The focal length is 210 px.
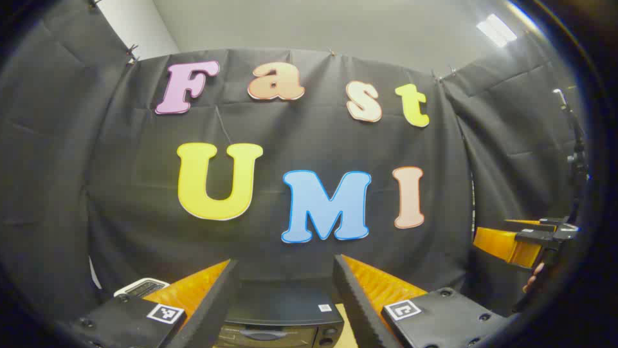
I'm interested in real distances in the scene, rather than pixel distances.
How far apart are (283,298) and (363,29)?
2.402m

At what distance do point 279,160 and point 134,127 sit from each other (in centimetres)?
70.8

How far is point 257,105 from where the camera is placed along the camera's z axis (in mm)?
815

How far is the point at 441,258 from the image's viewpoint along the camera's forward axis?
34.81 inches

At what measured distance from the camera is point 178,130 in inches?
28.35

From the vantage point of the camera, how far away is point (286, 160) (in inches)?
31.52

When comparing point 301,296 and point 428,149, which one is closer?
point 301,296

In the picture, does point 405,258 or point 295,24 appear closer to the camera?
point 405,258

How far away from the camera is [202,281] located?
3.96 inches

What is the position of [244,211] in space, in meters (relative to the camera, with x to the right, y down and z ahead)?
(-0.239, 0.163, 0.726)

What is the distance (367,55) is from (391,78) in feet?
3.942

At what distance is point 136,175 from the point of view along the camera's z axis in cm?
63.4

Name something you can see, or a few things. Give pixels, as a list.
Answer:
- oven (280, 326)

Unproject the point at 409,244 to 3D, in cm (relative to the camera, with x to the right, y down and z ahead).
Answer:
(49.5, 37.7, 85.2)

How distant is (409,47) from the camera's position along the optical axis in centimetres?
165.2

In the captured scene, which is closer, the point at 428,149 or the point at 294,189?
the point at 294,189

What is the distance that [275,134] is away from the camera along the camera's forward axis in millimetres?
809

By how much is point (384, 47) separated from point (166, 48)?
7.570 ft
